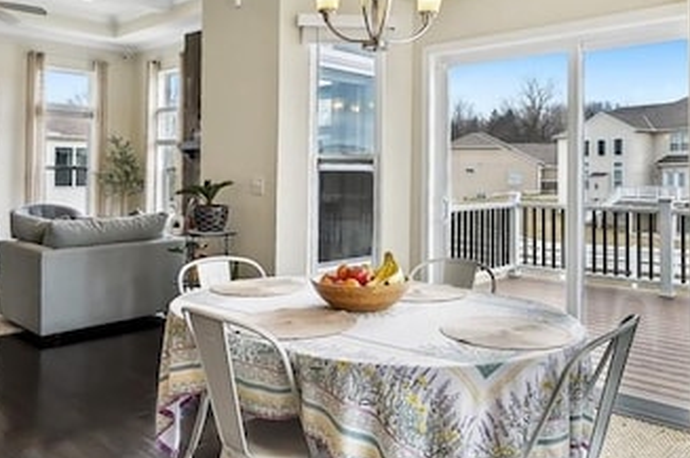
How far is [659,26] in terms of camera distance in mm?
3188

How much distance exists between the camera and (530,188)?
3.99 metres

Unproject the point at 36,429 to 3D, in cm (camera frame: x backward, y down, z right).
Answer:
(-348, 96, -149)

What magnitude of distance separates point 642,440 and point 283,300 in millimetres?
1915

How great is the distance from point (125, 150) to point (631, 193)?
24.4ft

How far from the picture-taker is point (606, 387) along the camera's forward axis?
1.81 metres

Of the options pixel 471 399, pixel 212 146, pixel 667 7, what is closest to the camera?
pixel 471 399

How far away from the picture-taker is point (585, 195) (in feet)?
11.9

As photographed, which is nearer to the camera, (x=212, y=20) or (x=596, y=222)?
(x=596, y=222)

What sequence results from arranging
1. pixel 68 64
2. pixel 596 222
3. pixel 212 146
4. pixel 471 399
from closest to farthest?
pixel 471 399 → pixel 596 222 → pixel 212 146 → pixel 68 64

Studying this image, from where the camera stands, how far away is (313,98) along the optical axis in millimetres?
4585

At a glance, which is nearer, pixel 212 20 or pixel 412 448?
pixel 412 448

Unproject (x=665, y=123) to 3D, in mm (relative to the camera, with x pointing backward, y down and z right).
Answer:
(-3279, -584, 1790)

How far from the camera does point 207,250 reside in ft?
17.5

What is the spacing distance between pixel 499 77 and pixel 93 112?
6.82 meters

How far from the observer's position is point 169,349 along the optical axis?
7.99 feet

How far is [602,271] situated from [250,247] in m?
2.54

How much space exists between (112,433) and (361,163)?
2288 mm

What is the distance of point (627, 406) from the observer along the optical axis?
3463 mm

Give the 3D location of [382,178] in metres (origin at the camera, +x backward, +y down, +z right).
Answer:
(-4.49, -0.37, 0.29)

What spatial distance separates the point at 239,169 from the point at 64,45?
16.9 ft

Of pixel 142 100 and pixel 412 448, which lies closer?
pixel 412 448

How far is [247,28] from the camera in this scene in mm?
4790
